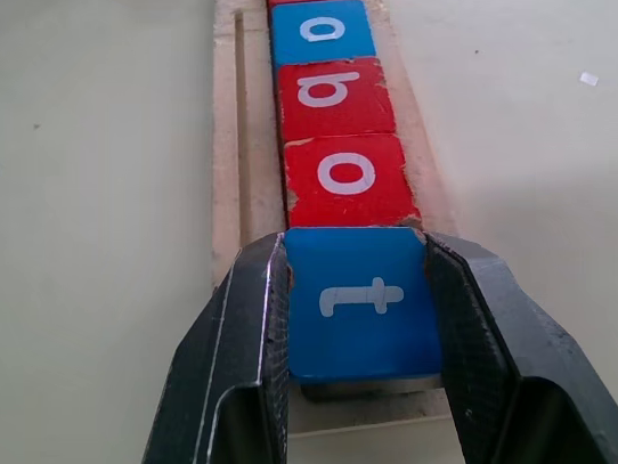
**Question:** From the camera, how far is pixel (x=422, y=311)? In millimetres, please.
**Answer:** 88 mm

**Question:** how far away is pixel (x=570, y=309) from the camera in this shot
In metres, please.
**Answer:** 0.106 m

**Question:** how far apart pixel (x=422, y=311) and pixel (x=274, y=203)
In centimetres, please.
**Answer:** 4.9 cm

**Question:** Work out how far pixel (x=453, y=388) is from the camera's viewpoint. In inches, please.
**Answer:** 3.0 in

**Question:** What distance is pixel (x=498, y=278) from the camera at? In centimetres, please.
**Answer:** 7.2 cm

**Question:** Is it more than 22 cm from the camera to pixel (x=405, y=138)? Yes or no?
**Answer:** no

